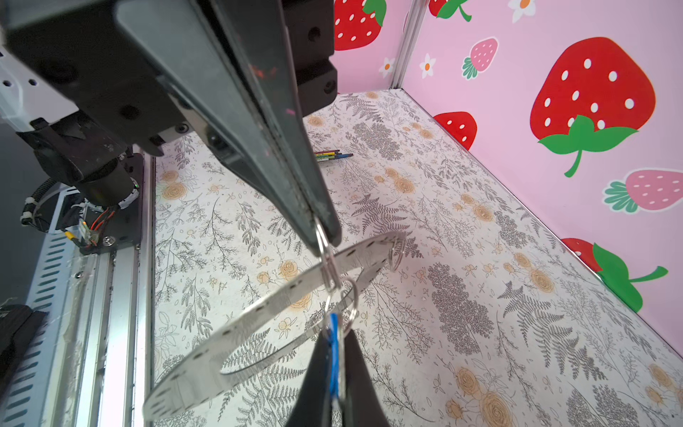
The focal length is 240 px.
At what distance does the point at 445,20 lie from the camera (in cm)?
64.3

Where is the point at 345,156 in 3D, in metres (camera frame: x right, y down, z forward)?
(0.018, -0.110, 0.551)

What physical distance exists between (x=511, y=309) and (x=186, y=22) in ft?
1.621

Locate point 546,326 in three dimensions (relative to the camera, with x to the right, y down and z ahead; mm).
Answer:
(327, 174, 374)

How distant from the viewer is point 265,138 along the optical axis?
0.065 m

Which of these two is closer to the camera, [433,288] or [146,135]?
[146,135]

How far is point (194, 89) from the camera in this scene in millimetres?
64

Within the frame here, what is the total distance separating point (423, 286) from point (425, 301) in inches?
0.93

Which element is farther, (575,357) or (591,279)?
(591,279)

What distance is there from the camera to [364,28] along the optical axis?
0.686 meters

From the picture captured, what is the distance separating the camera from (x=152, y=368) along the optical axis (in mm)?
282

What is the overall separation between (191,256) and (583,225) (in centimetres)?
72.1

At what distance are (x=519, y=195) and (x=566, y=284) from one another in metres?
0.211

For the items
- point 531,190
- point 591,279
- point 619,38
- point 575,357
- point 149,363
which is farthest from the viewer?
point 531,190

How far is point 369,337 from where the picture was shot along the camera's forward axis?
0.330 m

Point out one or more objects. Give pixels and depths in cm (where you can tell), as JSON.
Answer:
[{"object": "keys", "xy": [334, 353], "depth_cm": 7.7}, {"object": "keyring", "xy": [251, 321]}]

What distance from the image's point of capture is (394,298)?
36.8cm

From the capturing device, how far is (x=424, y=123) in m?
0.692
